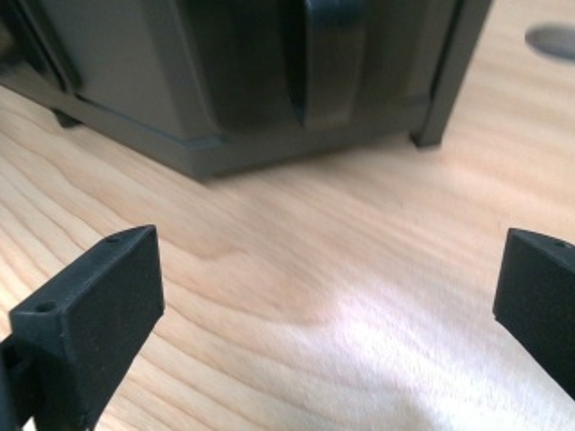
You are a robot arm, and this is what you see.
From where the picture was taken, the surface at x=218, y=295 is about 0.125 m away.
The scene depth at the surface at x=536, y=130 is 0.173 m.
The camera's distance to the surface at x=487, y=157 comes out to 0.163 m.
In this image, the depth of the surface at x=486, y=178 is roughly 0.155 m.
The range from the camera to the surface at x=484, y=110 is 0.182 m.
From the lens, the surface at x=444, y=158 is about 0.162 m away.
